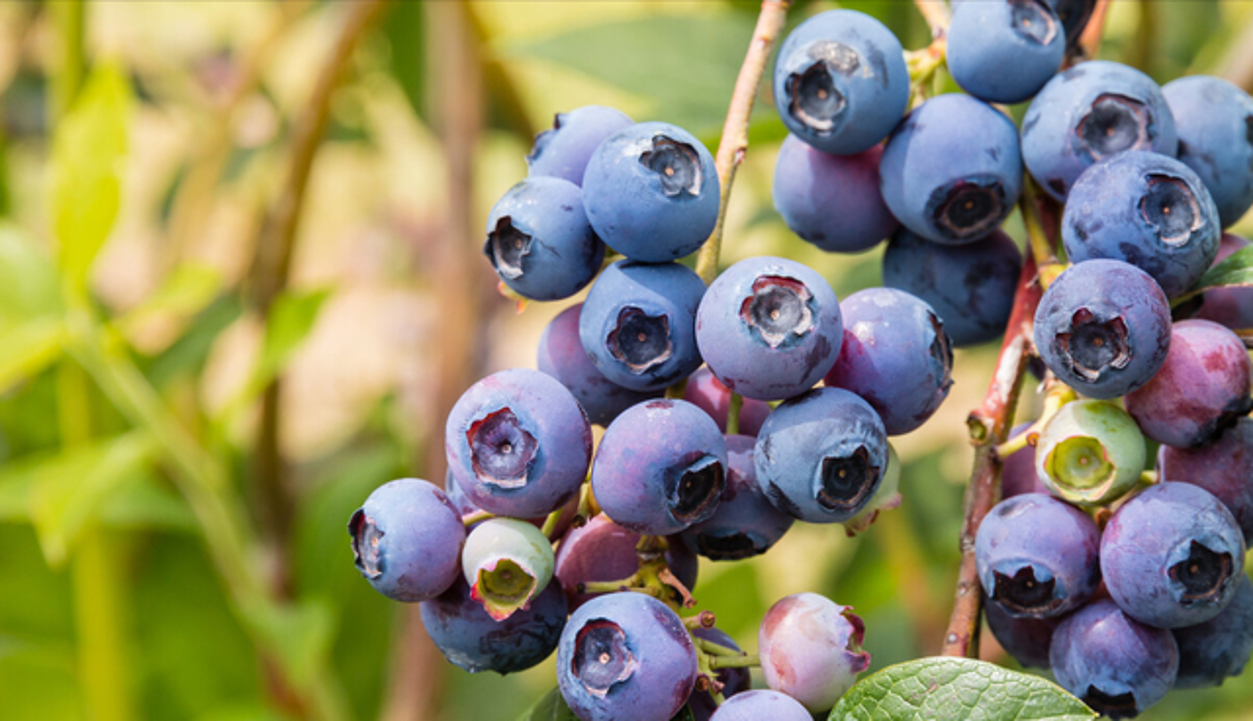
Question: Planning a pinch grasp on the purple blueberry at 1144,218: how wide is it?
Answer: 1.5 centimetres.

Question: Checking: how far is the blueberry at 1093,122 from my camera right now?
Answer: 15.6 centimetres.

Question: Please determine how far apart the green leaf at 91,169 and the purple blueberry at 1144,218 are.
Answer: 18.2 centimetres.

